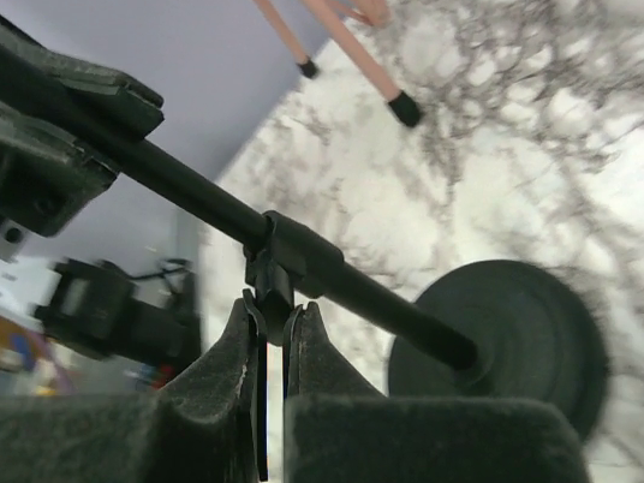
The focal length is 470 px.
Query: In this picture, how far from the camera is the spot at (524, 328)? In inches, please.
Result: ~8.8 in.
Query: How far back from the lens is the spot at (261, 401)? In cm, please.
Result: ~11.0 cm.
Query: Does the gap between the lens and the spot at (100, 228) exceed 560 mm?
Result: Yep.
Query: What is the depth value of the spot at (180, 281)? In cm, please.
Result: ~58.9 cm.
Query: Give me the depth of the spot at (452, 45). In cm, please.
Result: ~39.0 cm.
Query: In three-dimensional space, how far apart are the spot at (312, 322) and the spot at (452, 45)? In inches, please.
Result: ~13.5 in.
